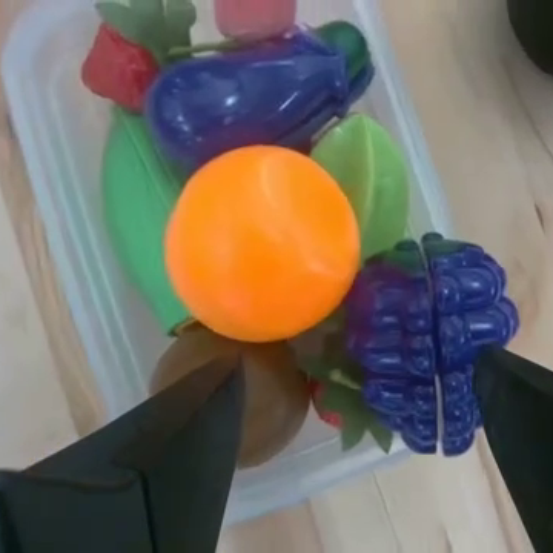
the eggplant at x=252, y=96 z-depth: 14 centimetres
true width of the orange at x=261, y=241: 5 centimetres
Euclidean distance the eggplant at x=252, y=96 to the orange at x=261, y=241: 5 centimetres
